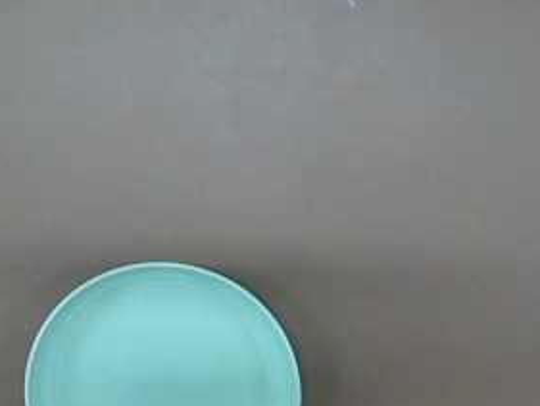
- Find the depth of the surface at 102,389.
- About 534 mm
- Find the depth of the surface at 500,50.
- About 536 mm
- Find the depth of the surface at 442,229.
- About 543 mm
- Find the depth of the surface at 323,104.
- About 533 mm
